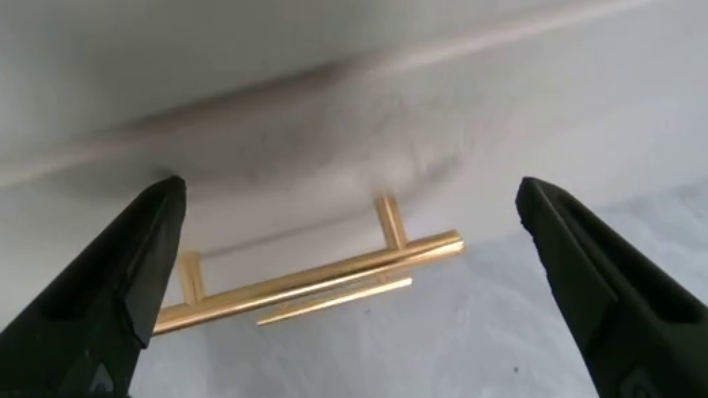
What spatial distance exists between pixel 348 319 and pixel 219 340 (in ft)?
0.629

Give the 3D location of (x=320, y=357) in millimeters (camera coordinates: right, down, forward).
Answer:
(-48, 222, 616)

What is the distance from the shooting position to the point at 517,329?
61.5 centimetres

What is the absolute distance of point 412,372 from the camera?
1.986ft

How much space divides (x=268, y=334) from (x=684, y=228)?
60.4 cm

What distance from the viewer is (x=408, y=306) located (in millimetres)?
628

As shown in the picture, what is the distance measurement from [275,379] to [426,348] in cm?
21.3

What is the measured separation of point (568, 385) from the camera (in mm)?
596

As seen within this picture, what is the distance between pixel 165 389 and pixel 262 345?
15.6cm

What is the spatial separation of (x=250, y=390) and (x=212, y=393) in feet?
0.183

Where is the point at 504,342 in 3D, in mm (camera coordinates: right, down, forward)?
(202, 195, 611)

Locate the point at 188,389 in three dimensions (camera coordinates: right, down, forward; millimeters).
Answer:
(-237, 273, 615)

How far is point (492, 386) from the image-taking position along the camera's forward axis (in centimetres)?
59.8

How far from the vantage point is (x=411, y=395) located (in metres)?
0.598

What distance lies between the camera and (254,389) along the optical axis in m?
0.608

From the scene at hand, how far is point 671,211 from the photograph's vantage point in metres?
0.653

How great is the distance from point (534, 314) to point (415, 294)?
16.2 cm

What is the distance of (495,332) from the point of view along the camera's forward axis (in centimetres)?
61.5
